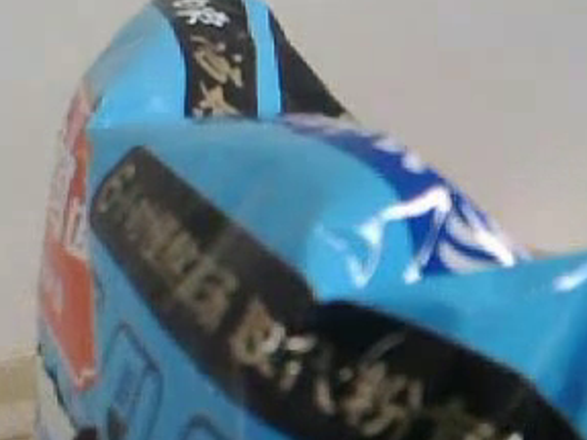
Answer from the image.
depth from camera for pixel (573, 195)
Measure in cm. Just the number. 37.2
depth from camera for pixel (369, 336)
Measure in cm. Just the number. 7.1
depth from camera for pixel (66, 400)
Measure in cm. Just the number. 10.6
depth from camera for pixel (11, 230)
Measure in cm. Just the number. 39.9
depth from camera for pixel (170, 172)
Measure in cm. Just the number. 9.0
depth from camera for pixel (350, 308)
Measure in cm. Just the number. 7.1
